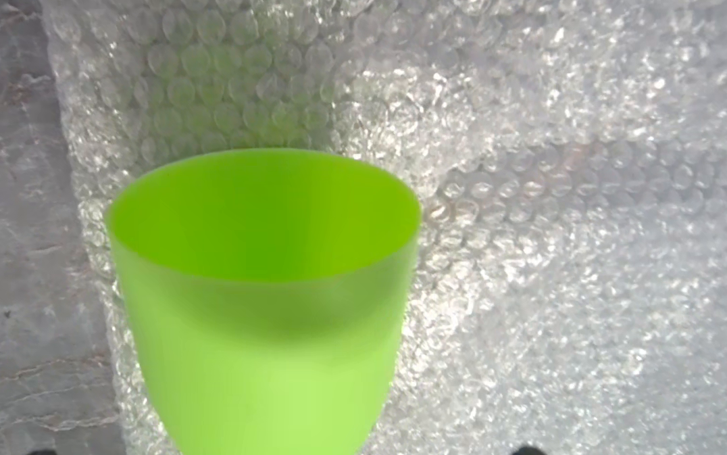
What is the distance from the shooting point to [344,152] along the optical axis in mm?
171

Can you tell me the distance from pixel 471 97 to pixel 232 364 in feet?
0.425

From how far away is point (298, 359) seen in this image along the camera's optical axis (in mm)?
98

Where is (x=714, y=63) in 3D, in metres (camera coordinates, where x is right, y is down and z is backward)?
(0.132, -0.060, -0.206)

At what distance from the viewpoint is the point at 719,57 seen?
8.09 inches

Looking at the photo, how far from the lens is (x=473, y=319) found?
0.726 feet

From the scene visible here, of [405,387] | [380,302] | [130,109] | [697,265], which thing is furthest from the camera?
[697,265]

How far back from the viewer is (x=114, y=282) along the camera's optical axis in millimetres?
162

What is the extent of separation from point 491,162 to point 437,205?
26mm

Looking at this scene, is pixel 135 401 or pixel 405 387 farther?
pixel 405 387

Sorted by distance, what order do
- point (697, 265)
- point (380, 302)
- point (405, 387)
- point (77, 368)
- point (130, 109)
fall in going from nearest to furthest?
point (380, 302) → point (130, 109) → point (77, 368) → point (405, 387) → point (697, 265)

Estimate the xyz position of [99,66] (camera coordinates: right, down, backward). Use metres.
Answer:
(-0.085, -0.049, -0.133)

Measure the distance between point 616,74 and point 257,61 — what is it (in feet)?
0.447

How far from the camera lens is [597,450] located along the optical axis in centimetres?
28.7

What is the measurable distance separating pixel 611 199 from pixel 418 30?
11.3 cm

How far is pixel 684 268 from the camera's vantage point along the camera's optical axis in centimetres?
24.6

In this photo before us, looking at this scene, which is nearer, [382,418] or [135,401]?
[135,401]

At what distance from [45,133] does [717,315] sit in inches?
12.41

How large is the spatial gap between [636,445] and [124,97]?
0.318 meters

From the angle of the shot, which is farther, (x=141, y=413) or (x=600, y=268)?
(x=600, y=268)

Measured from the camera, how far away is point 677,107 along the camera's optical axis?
20.9cm

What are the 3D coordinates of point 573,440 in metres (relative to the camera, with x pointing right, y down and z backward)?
(0.110, 0.109, -0.278)

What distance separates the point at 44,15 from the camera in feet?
0.402
